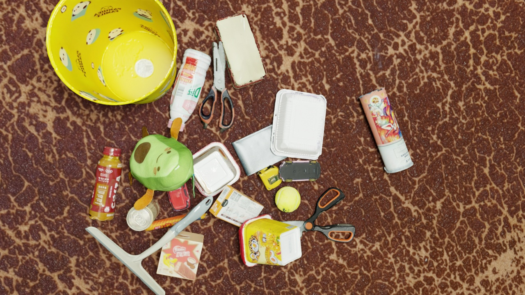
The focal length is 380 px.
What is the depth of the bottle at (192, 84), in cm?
92.1
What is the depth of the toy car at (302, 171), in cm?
96.7
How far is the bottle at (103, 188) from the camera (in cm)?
90.6
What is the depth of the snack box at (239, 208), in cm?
91.2
